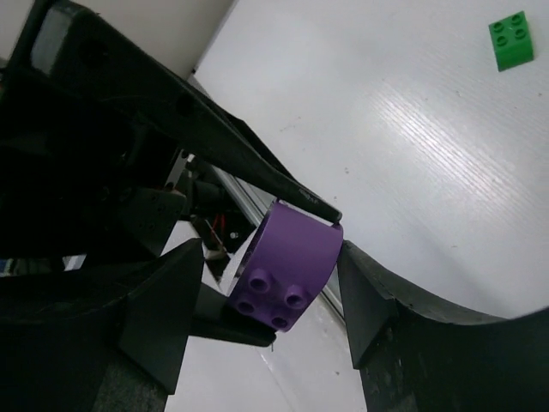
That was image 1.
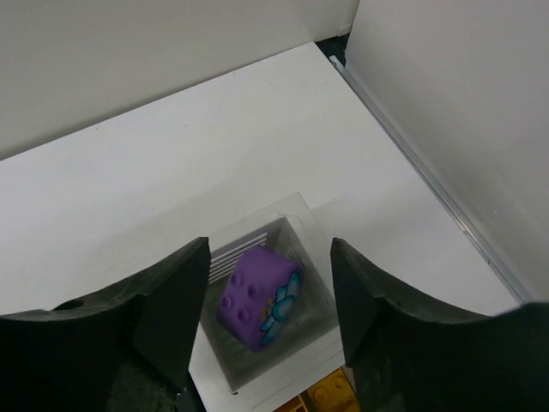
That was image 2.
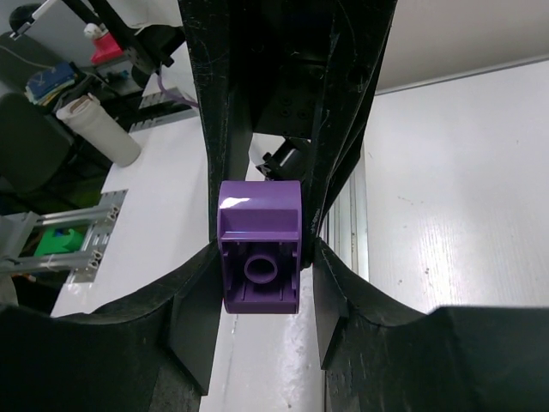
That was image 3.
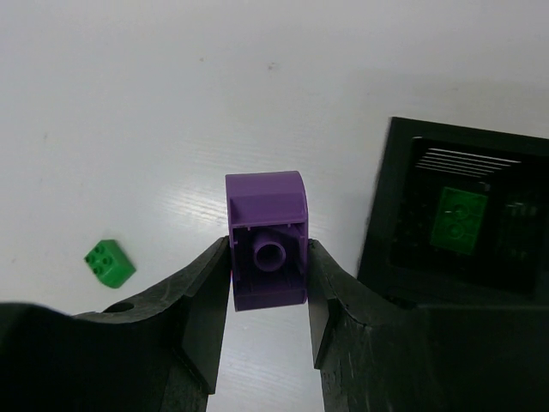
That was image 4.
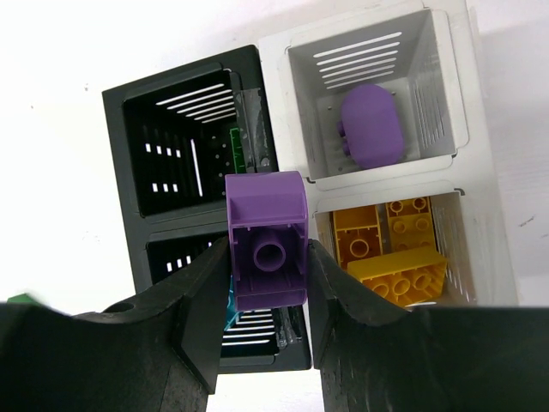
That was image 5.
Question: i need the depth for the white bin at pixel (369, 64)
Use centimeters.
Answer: It's about 22.5 cm away.

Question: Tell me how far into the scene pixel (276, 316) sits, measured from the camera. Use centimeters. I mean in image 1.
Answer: 14.2 cm.

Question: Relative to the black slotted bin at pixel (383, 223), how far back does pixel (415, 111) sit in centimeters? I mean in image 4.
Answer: 12.3 cm, approximately.

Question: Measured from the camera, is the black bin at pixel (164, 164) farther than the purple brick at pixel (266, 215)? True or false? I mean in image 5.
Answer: true

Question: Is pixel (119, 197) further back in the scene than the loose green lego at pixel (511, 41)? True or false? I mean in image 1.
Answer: false

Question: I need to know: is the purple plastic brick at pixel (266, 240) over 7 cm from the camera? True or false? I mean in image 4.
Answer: true

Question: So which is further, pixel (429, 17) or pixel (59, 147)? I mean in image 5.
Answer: The farther one is pixel (59, 147).

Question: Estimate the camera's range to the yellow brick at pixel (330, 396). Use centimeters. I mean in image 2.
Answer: It's roughly 25.0 cm from the lens.

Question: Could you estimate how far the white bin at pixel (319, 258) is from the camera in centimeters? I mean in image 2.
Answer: Close to 20.6 cm.

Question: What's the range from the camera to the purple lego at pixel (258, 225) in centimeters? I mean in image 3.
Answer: The purple lego at pixel (258, 225) sits about 13.1 cm away.

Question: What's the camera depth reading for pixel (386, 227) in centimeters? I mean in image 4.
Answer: Estimated at 19.3 cm.

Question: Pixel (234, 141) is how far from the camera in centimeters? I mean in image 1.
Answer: About 12.8 cm from the camera.

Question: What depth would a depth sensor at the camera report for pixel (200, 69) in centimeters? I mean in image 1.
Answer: Estimated at 66.2 cm.

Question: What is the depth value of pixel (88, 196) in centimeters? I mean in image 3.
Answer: Maybe 222.4 cm.

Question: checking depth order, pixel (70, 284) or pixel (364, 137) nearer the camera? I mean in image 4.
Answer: Pretty sure it's pixel (364, 137).

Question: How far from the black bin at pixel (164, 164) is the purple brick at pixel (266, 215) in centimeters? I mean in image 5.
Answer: About 14.1 cm.

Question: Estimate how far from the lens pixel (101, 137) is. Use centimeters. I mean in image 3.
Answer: Its depth is about 80.5 cm.

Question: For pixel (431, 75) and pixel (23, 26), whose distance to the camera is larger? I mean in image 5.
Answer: Pixel (23, 26) is further away.

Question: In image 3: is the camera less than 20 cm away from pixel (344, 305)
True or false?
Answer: true

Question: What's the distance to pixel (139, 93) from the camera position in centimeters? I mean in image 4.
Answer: 38.8 cm or so.

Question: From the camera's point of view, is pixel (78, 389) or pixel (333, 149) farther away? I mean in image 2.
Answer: Probably pixel (333, 149).

